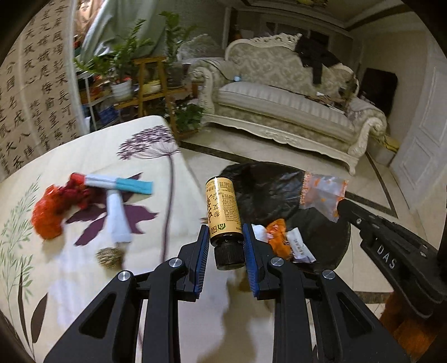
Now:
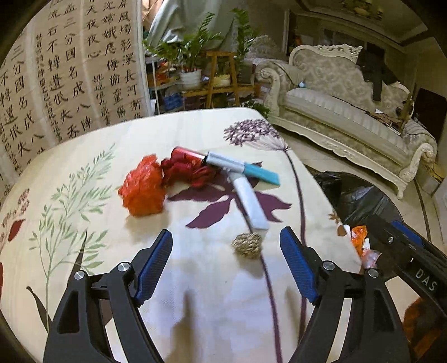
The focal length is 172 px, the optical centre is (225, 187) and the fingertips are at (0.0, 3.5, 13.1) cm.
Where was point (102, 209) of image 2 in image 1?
[30, 237]
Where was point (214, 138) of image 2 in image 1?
[108, 156]
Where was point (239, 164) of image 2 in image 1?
[110, 181]
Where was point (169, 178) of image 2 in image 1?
[63, 204]
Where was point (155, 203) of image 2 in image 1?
[53, 228]
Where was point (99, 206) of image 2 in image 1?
[28, 235]
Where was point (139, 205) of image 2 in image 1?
[44, 232]
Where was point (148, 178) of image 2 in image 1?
[43, 208]
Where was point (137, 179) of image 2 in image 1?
[38, 210]
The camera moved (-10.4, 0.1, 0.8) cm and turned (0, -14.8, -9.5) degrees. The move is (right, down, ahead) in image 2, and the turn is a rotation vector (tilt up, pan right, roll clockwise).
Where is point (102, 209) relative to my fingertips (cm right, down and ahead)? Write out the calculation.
Match in image 1: (30, 237)
Lens distortion: too large to triangulate
Depth by eye ≈ 17.5 cm
Right of the camera ≈ -15.5 cm
Down from the camera ≈ 2.8 cm
Offset = (right, down, depth) − fingertips = (-15.5, 2.8, 17.5) − (0.0, 3.5, 13.1) = (-15.5, -0.7, 4.4) cm
Would the fingertips close on that exact spot? no
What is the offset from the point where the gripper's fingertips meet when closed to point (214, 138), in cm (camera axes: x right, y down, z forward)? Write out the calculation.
Match in image 1: (108, 156)
Lens distortion: too large to triangulate
Depth by eye ≈ 28.4 cm
Right of the camera ≈ -2.0 cm
Down from the camera ≈ -8.3 cm
Offset = (right, down, depth) − fingertips = (-2.0, -8.3, 28.4) − (0.0, 3.5, 13.1) = (-2.0, -11.8, 15.3) cm
Would the fingertips close on that exact spot? no
